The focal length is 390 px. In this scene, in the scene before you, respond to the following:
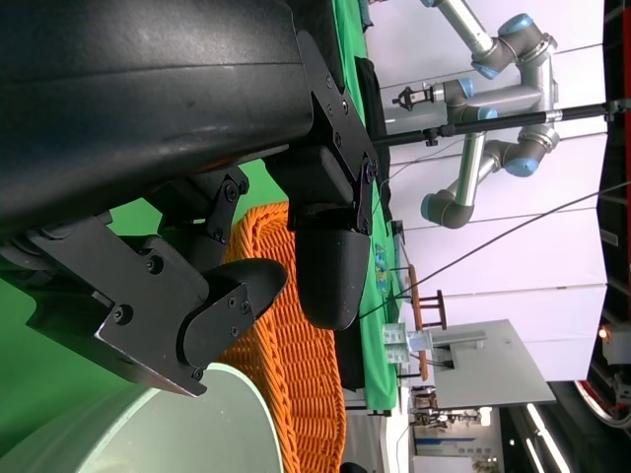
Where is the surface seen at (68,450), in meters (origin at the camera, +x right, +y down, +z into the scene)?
(-0.082, 0.069, 0.123)

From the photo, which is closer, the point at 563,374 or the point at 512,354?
the point at 512,354

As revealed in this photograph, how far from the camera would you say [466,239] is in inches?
74.52

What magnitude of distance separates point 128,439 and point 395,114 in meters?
1.37

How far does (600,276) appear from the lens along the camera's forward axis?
172.7 cm

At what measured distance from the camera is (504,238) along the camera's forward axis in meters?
1.82

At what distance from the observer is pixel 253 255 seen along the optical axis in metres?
0.30

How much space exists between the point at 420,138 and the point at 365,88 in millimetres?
380

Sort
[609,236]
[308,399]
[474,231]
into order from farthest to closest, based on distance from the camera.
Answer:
[609,236], [474,231], [308,399]

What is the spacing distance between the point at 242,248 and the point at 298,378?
0.22 metres

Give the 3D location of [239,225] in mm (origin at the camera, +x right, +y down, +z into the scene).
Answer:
(-68, -10, 319)

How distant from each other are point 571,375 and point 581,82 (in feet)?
4.74

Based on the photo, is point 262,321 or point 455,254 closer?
point 262,321

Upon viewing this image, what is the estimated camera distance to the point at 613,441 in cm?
405.9

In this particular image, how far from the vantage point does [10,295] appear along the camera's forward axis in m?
0.19

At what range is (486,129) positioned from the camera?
0.79 metres

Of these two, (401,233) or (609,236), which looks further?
(609,236)

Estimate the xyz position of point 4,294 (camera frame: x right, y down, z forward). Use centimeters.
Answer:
(-15.6, 2.8, 18.7)

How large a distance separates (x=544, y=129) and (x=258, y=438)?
156.7 cm

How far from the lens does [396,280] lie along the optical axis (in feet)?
4.26

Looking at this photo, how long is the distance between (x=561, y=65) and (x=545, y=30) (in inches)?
6.11

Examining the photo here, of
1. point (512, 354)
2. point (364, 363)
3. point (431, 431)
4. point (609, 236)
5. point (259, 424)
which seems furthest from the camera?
point (431, 431)

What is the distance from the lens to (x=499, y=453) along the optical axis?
4456mm
